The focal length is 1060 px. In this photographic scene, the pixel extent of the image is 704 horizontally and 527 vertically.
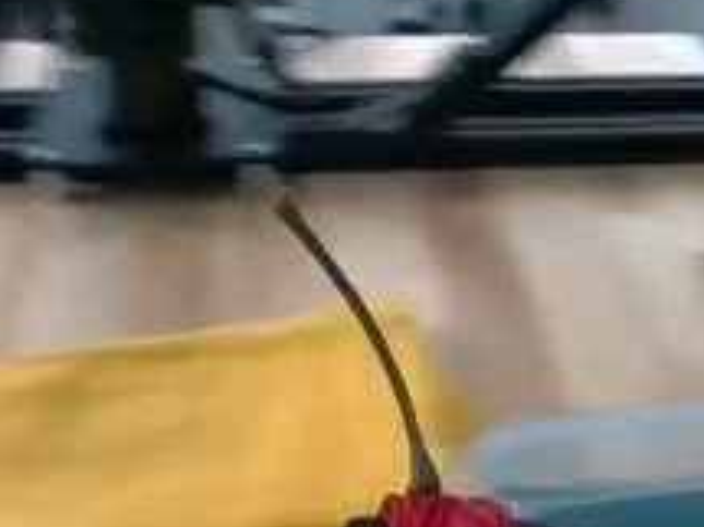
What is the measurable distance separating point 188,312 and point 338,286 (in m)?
0.07

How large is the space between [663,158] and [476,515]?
0.55 meters

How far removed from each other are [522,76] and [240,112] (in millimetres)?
179

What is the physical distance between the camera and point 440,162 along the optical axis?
60.5 centimetres

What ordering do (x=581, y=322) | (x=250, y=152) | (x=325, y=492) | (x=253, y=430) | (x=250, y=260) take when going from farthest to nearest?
(x=250, y=152) → (x=250, y=260) → (x=581, y=322) → (x=253, y=430) → (x=325, y=492)

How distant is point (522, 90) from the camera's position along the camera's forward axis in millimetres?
643

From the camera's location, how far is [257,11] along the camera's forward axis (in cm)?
57.5

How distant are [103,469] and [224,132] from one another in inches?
9.64

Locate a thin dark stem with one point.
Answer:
[394,378]

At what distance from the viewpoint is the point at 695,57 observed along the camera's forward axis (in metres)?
0.73

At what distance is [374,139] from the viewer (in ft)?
1.96

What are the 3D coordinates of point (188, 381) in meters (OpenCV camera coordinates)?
(-0.066, 0.048, 0.431)

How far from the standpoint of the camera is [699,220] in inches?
22.13

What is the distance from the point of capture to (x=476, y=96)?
24.08 inches

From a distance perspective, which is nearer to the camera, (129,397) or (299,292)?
(129,397)

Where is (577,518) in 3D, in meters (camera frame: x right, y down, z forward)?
(0.065, 0.074, 0.298)

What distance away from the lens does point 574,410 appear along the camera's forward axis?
43.2 centimetres
